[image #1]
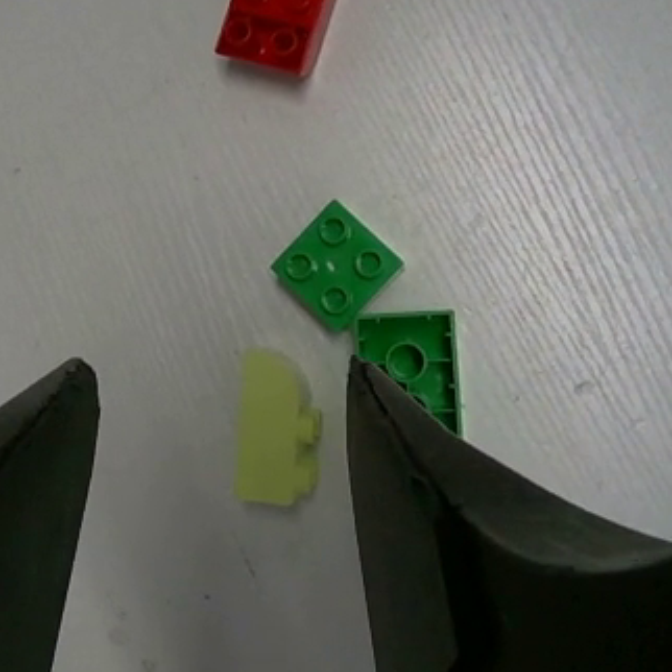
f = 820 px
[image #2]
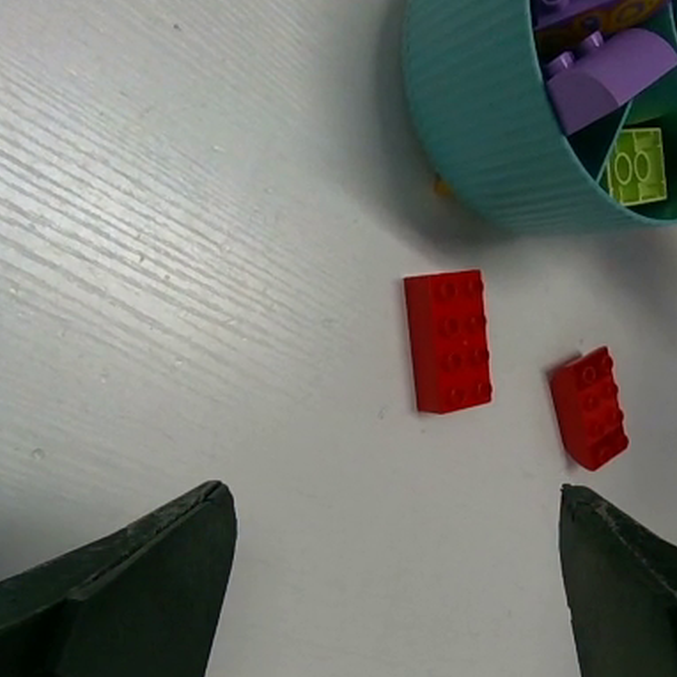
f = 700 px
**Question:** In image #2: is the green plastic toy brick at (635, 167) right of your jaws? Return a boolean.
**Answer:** True

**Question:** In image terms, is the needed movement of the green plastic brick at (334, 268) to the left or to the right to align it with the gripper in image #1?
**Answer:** left

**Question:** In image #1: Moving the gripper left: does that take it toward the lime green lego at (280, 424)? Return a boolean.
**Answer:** False

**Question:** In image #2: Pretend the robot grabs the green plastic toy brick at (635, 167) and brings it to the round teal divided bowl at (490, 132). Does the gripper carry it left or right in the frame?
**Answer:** left

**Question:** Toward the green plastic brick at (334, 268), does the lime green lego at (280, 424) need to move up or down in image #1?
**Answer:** up

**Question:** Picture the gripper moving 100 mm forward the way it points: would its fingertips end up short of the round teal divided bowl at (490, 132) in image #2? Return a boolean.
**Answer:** True

